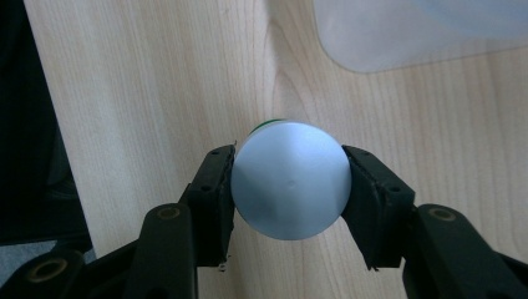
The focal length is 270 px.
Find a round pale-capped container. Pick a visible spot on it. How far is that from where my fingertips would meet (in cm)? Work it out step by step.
Where the fingertips would meet: pixel (284, 165), depth ≈ 11.2 cm
Round pale-capped container: pixel (289, 181), depth ≈ 8.7 cm
Forward = object depth - fingertip depth = 8.7 - 11.2 = -2.5 cm
Right of the fingertips ≈ 0.0 cm
Down from the fingertips ≈ 0.4 cm
Straight-line distance = √(forward² + right² + down²) = √((-2.5)² + 0.0² + 0.4²) = 2.5 cm
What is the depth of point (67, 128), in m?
0.157
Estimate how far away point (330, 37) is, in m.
0.143
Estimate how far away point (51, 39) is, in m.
0.151
